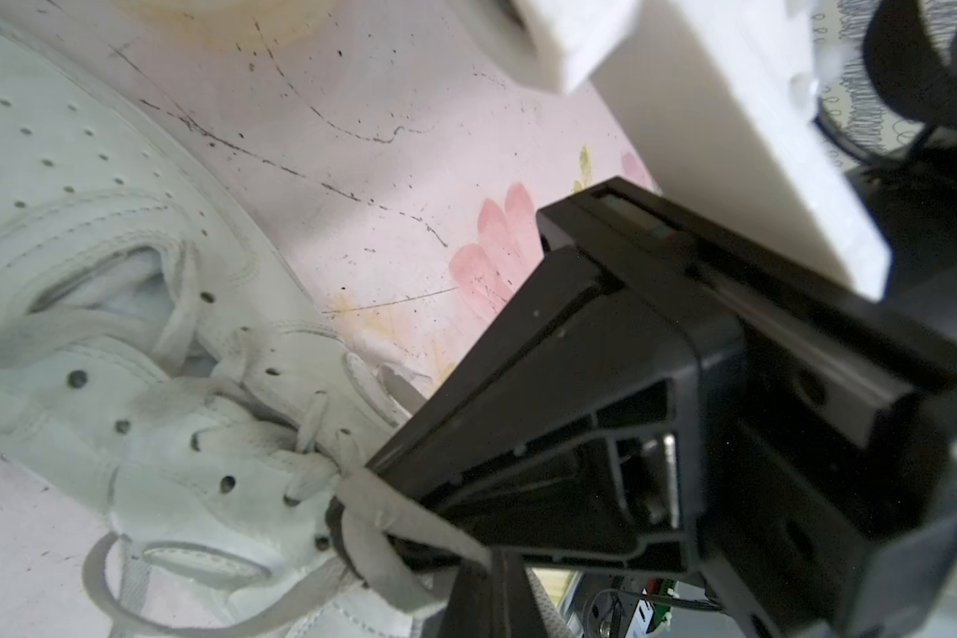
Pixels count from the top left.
side shift to align with the shoe at pixel x=76, y=302 (centimeters; count right as positive)	-9
forward reach from the gripper tips to the shoe at pixel x=76, y=302 (centimeters)	3
